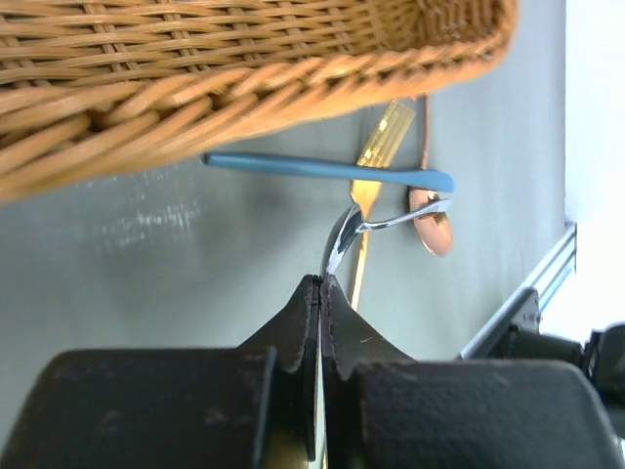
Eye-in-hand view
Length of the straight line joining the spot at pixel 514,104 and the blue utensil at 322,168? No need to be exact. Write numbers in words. Twenty-eight centimetres.
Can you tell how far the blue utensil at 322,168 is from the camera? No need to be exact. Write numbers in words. Nineteen centimetres.
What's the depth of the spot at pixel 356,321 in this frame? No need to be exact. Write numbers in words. Ten centimetres.
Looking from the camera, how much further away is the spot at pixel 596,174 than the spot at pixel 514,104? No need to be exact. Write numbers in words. Seventeen centimetres.
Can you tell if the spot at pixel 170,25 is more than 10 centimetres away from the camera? Yes.
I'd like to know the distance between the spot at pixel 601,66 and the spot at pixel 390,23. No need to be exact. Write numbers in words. Forty-four centimetres.
